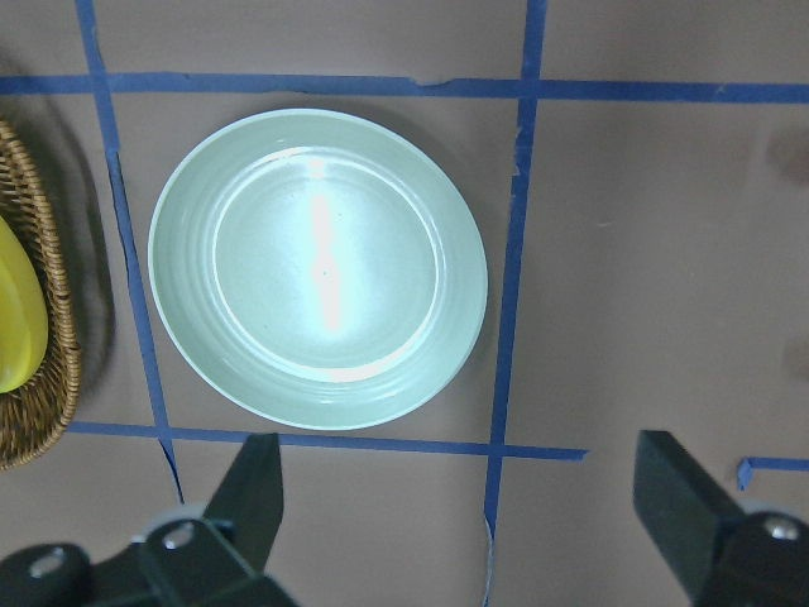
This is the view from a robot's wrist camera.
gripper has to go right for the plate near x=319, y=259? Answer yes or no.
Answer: no
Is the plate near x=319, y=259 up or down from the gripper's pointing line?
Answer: up
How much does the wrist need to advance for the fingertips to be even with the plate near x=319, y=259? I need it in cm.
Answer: 20.4 centimetres
